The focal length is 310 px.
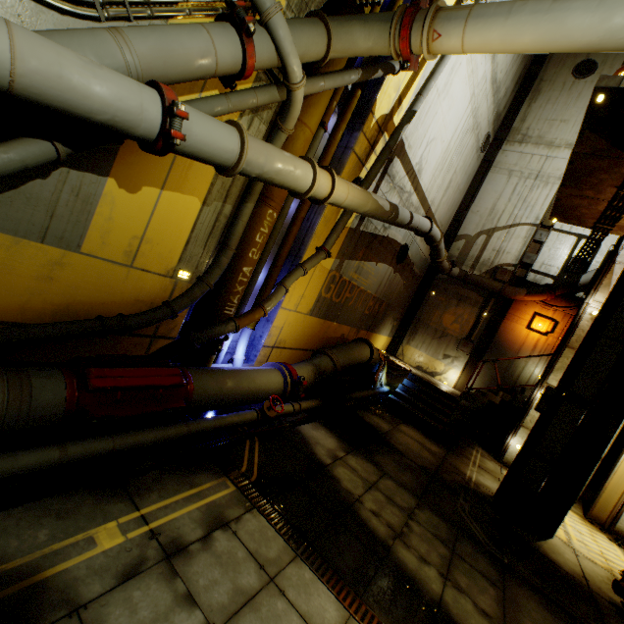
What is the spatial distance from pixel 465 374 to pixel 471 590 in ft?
34.9

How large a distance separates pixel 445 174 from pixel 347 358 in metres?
8.40

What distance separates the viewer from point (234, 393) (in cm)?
555

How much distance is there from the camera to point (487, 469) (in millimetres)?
9427

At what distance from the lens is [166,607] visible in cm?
257

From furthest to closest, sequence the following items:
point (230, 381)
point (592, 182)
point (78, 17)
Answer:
1. point (592, 182)
2. point (230, 381)
3. point (78, 17)

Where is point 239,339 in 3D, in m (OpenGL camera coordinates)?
(-1.65, -0.64, -7.21)

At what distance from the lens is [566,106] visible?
1347cm

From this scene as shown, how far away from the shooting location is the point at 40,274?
12.4 ft

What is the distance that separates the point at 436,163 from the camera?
11.0 meters

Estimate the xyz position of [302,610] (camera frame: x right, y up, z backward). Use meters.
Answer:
(-0.09, -2.89, -3.03)

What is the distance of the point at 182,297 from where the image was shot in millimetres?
5168

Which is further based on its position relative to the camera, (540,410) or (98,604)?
(540,410)

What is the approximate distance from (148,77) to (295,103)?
214 cm

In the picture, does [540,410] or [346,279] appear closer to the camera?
[540,410]

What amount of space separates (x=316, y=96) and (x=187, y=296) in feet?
13.5

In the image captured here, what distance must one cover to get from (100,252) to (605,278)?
13498 mm

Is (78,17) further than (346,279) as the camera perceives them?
No

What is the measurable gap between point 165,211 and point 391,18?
171 inches

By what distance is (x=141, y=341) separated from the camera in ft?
17.0

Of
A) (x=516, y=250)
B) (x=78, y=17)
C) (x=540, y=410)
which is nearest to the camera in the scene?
(x=78, y=17)

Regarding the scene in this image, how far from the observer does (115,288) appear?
4.51 meters

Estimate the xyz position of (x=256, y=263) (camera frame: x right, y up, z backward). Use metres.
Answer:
(-1.09, 0.95, -6.17)
